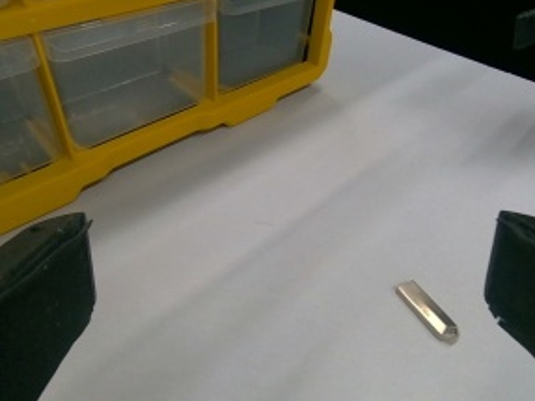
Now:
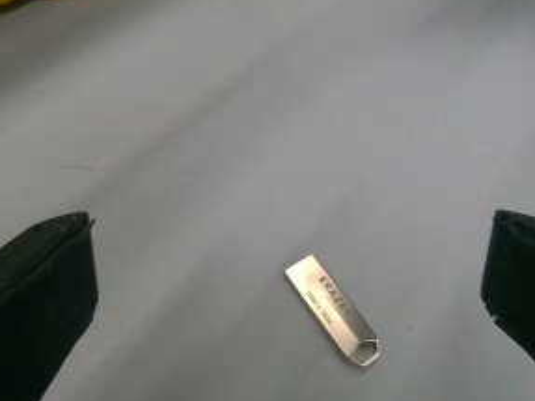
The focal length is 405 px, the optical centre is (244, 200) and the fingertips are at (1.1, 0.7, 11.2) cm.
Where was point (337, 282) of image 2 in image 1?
[429, 295]
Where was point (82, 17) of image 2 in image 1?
[251, 139]
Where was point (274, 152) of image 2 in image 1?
[382, 223]
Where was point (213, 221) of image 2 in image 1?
[349, 258]
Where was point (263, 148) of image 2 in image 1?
[375, 220]
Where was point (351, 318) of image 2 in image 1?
[440, 314]
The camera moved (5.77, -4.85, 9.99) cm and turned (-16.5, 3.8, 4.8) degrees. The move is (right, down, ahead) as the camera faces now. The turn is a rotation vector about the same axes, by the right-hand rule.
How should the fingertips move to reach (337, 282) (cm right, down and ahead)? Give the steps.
Match in image 1: (429, 295)
Lens distortion: small
Corrected for the turn = (429, 295) rotated by (16.5, -3.8, -4.8) degrees = (396, 162)
Shift in y = 162 − 282 = -120 px
Pixels from centre = 162 − 200 = -38 px
Depth = (focal length × move down − pixels from centre × move ahead) ÷ shift = (405 × (-4.85) − (-38) × 9.99) ÷ (-120) = (-1964.25 − (-379.62)) ÷ (-120) = -1584.63 ÷ (-120) = 13.2 cm
Right of the camera = (x − centre x) × depth ÷ focal length = (337 − 244) × 13.2 ÷ 405 = 3.0 cm
Down from the camera = (y − centre y) × depth ÷ focal length = (282 − 200) × 13.2 ÷ 405 = 2.7 cm
Offset = (right, down, depth) − fingertips = (3.0, 2.7, 13.2) − (1.1, 0.7, 11.2) = (1.9, 2.0, 2.0) cm
Is that point where the fingertips would close? no
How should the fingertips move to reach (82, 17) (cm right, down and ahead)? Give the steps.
Match in image 1: (251, 139)
Lens distortion: small
Corrected for the turn = (251, 139) rotated by (16.5, -3.8, -4.8) degrees = (213, 11)
Shift in x = 213 − 82 = 131 px
Pixels from centre = 213 − 244 = -31 px
Depth = (focal length × move right − pixels from centre × move ahead) ÷ shift = (405 × 5.77 − (-31) × 9.99) ÷ 131 = (2336.85 − (-309.69)) ÷ 131 = 2646.54 ÷ 131 = 20.2 cm
Right of the camera = (x − centre x) × depth ÷ focal length = (82 − 244) × 20.2 ÷ 405 = -8.1 cm
Down from the camera = (y − centre y) × depth ÷ focal length = (17 − 200) × 20.2 ÷ 405 = -9.1 cm
Offset = (right, down, depth) − fingertips = (-8.1, -9.1, 20.2) − (1.1, 0.7, 11.2) = (-9.2, -9.8, 9.0) cm
Is that point where the fingertips would close? no
